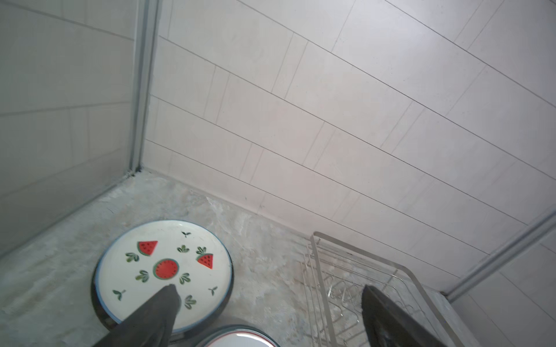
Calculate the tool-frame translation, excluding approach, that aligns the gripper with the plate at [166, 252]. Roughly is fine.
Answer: left 186 mm, then down 179 mm
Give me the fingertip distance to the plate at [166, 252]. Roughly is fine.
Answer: 334 mm
